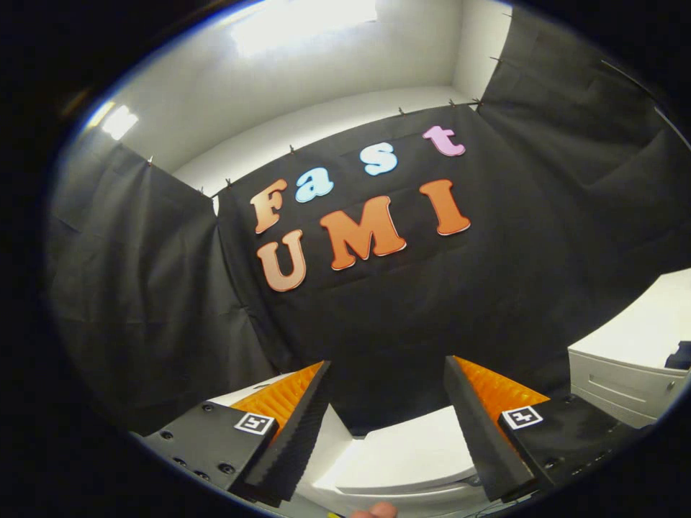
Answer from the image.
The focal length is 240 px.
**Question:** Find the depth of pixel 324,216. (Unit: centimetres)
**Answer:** 124.2

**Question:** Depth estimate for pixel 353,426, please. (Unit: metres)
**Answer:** 0.948

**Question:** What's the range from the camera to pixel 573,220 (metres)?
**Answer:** 0.779

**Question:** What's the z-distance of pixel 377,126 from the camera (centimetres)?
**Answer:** 139.4

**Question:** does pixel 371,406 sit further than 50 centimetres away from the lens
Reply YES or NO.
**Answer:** YES.

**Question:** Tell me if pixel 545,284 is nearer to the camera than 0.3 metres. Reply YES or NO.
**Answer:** NO.

